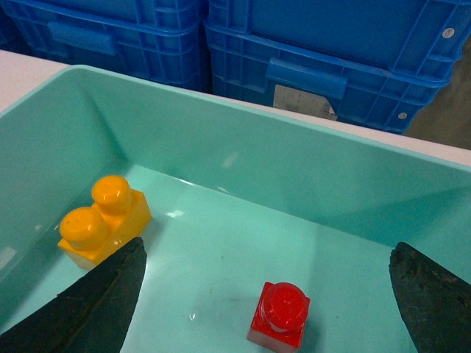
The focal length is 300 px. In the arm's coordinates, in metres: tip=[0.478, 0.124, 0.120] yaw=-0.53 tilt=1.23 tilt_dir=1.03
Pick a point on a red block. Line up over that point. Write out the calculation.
Red block: at (280, 315)
Spot straight below the gripper: (249, 329)
Gap right in the image ~ 0.016 m
Gap up in the image ~ 0.002 m
Image right, in the arm's axes = (cos(yaw), sin(yaw)) = (cos(-0.53), sin(-0.53)) = (0.863, -0.506)
Image up, in the arm's axes = (-sin(yaw), cos(yaw)) = (0.506, 0.863)
Move = gap right * image right + gap up * image up = 0.016 * (0.863, -0.506) + 0.002 * (0.506, 0.863) = (0.015, -0.006) m
Target = tip + move = (0.478, 0.124) + (0.015, -0.006) = (0.493, 0.118) m
Distance to move = sqrt(0.015**2 + (-0.006)**2) = 0.016 m
Lined up already (within 0.02 m)? 0.016 < 0.02, so yes
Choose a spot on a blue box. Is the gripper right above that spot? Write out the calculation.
Blue box: at (296, 42)
Spot straight below the gripper: (249, 329)
Gap right in the image ~ 0.055 m
Gap up in the image ~ 0.327 m
Image right, in the arm's axes = (cos(yaw), sin(yaw)) = (cos(-0.53), sin(-0.53)) = (0.863, -0.506)
Image up, in the arm's axes = (-sin(yaw), cos(yaw)) = (0.506, 0.863)
Move = gap right * image right + gap up * image up = 0.055 * (0.863, -0.506) + 0.327 * (0.506, 0.863) = (0.213, 0.254) m
Target = tip + move = (0.478, 0.124) + (0.213, 0.254) = (0.691, 0.378) m
Distance to move = sqrt(0.213**2 + 0.254**2) = 0.331 m
Lined up (within 0.02 m)? 0.331 >= 0.02, so no
